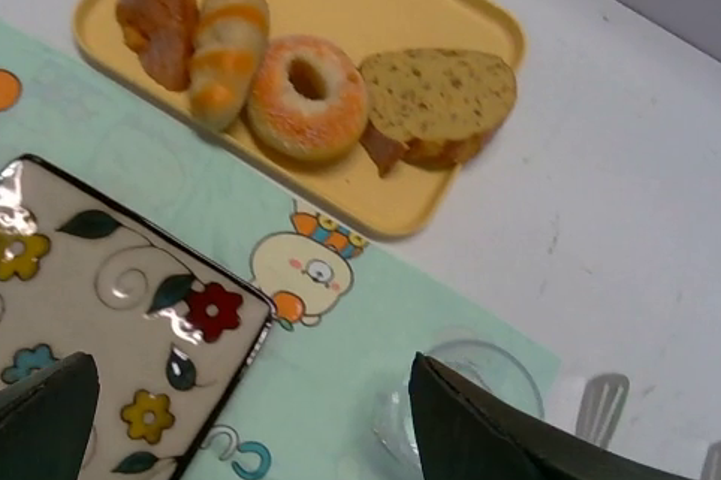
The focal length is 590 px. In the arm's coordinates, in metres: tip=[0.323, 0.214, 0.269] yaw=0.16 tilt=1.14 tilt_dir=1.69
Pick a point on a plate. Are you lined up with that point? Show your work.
Plate: pixel (53, 340)
Where the gripper would land, going straight down: (235, 422)
Error right in the picture ≈ -0.121 m
Error up in the picture ≈ 0.052 m
Picture right, in the arm's axes = (cos(yaw), sin(yaw)) = (cos(0.16), sin(0.16)) = (0.987, 0.159)
Picture up, in the arm's axes = (-sin(yaw), cos(yaw)) = (-0.159, 0.987)
Move = error right * picture right + error up * picture up = -0.121 * (0.987, 0.159) + 0.052 * (-0.159, 0.987) = (-0.128, 0.032) m
Target = tip + move = (0.323, 0.214) + (-0.128, 0.032) = (0.195, 0.246) m
Distance to move = sqrt((-0.128)^2 + 0.032^2) = 0.132 m
Lined up (within 0.02 m)? 0.132 >= 0.02, so no
